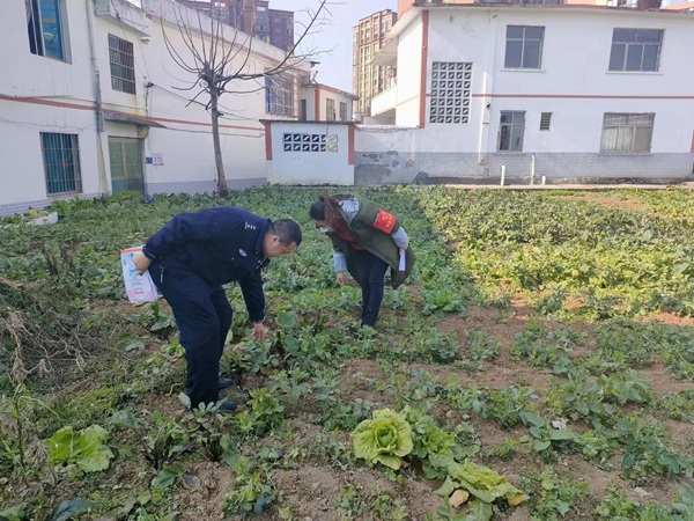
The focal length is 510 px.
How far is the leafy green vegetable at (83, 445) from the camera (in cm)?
266.0
